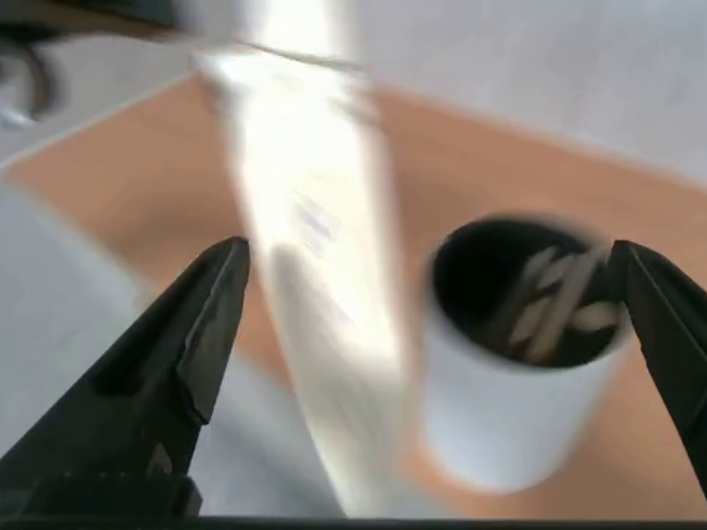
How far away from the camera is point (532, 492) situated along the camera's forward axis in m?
0.411

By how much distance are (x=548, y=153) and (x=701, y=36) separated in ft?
0.869

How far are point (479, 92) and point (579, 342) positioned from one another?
64.6 cm

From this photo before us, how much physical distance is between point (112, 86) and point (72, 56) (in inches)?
3.06

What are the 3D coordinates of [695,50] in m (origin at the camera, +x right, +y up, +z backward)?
(0.438, 0.275, -0.570)

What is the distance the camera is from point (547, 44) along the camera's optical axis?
69.9cm

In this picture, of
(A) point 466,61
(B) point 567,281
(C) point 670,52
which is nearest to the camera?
(B) point 567,281

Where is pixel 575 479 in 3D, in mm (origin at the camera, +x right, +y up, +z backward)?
(187, -182, -388)

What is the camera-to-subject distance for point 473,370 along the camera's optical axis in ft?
0.973

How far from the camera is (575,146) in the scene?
0.766 m

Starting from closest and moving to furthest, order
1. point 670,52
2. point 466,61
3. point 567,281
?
point 567,281 < point 670,52 < point 466,61

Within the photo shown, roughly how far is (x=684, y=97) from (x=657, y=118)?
46 mm

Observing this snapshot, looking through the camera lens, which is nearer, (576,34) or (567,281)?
(567,281)

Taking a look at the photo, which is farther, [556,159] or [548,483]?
[556,159]

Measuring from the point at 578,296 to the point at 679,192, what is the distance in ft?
1.611

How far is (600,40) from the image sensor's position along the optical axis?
0.643m

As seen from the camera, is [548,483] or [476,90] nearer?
[548,483]

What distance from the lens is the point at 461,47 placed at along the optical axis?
804mm

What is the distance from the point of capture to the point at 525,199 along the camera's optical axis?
2.362ft

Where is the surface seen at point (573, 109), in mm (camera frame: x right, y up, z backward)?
(349, 247, -730)

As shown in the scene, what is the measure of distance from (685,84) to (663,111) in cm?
4.6

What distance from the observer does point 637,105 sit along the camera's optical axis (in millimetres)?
659

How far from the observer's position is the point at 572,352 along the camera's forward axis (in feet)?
0.980
